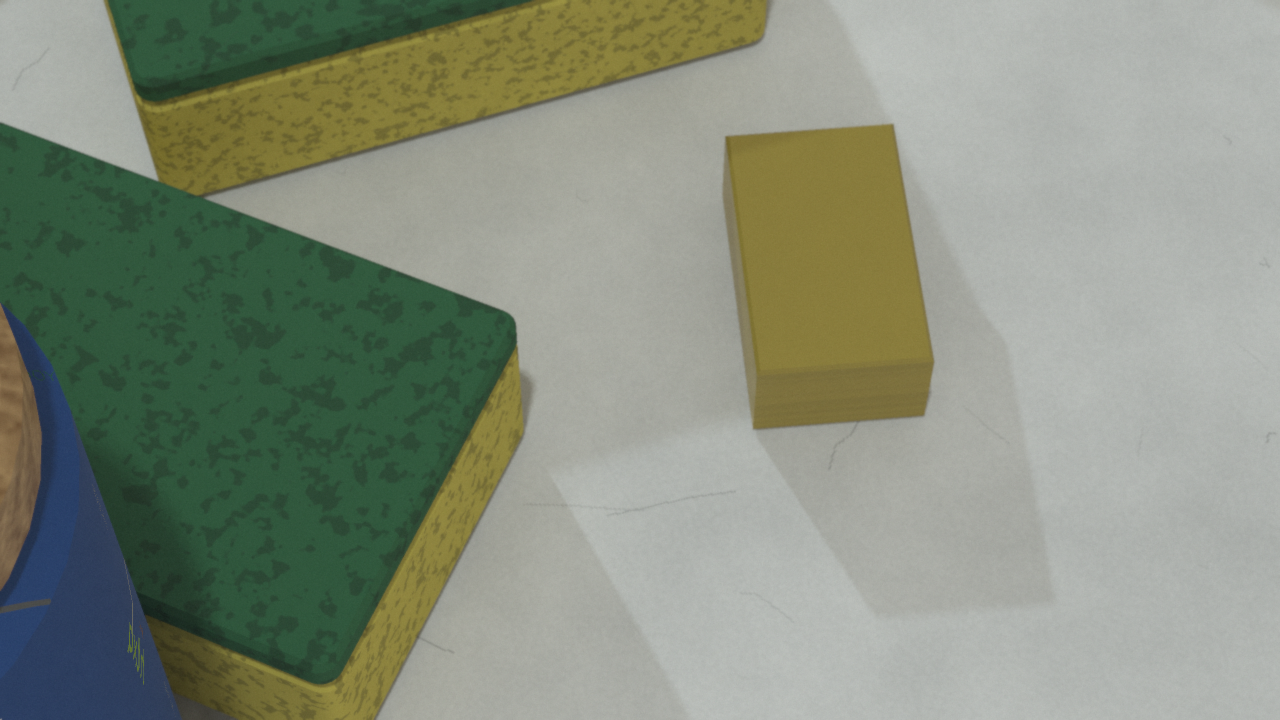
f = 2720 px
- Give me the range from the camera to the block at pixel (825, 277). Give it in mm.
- About 451 mm from the camera.
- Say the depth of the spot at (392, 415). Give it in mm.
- Approximately 419 mm.
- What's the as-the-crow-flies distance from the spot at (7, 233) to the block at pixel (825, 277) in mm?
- About 133 mm, straight-line.
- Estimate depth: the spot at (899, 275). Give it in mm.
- 452 mm from the camera.
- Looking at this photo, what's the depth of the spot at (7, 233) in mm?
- 436 mm from the camera.
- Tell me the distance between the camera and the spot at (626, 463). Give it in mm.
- 455 mm, roughly.
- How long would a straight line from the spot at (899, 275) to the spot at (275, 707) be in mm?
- 125 mm or so.
